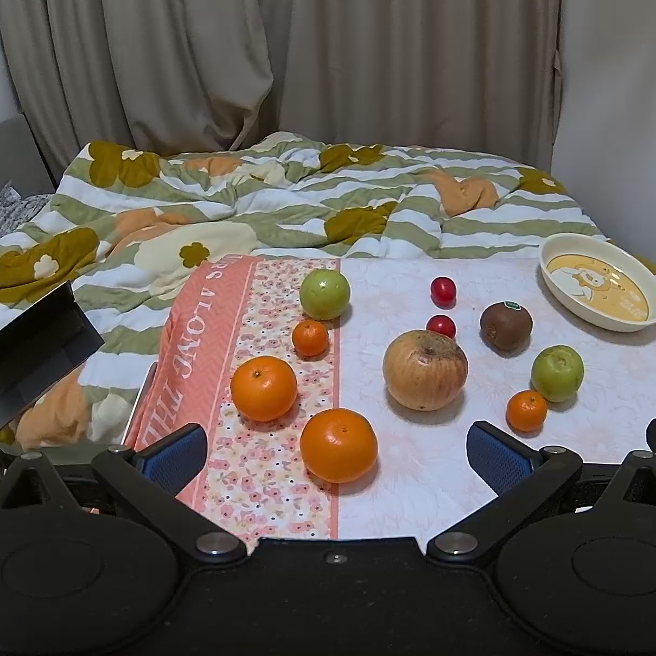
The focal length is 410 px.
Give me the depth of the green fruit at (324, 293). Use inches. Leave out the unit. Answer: 16.4
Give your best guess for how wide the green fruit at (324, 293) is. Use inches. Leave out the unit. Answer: 2.1
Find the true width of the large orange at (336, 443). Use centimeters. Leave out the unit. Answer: 5.6
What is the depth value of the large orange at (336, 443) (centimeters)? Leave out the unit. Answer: 28.6
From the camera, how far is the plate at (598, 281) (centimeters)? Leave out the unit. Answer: 48.6
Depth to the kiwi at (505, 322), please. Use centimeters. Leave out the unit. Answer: 38.7
